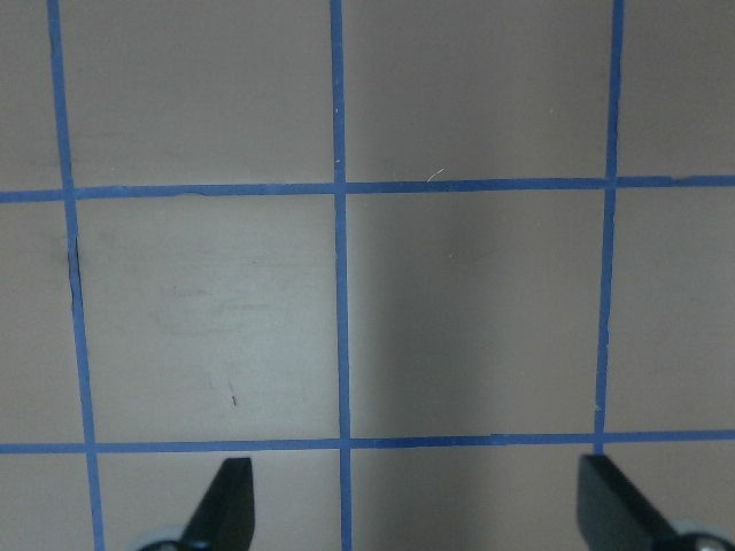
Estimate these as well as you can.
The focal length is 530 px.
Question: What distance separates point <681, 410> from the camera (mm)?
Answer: The camera is 499 mm from point <681, 410>.

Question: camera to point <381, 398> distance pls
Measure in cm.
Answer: 49.5 cm.

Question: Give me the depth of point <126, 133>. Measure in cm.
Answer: 46.3 cm, roughly.

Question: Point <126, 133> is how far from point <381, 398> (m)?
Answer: 0.329 m or so.

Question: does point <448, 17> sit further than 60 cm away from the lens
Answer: No

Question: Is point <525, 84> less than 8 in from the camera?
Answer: No

